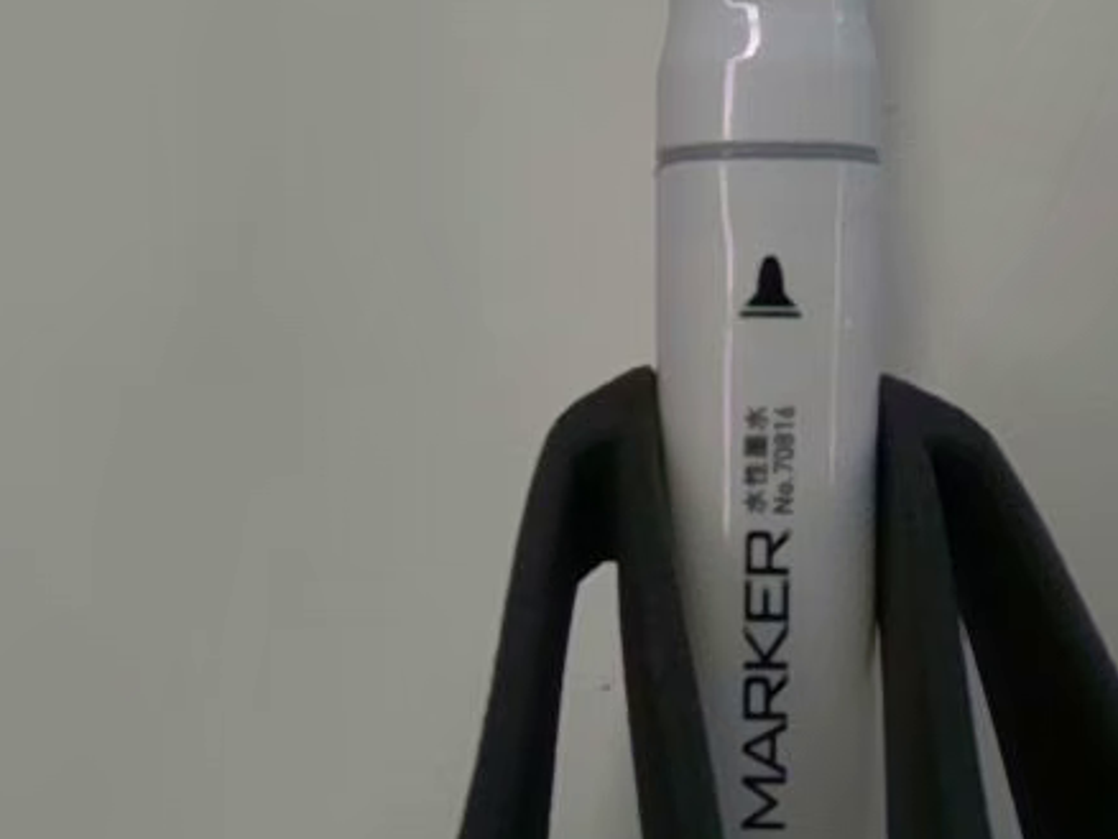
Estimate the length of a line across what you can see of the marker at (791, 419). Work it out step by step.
Actual size ~ 1.6 cm
Edges: (663, 421), (877, 418)
Size in the image = sqrt((877 - 663)**2 + (421 - 418)**2) = 214 px
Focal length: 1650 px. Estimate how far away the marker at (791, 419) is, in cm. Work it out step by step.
Distance = focal length * actual size / size in the image = 1650 * 1.6 / 214 = 12.3 cm
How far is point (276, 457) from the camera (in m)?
0.169
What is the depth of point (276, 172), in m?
0.170
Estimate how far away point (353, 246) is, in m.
0.168
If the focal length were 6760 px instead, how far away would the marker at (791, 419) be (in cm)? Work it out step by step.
Distance = focal length * actual size / size in the image = 6760 * 1.6 / 214 = 50.5 cm
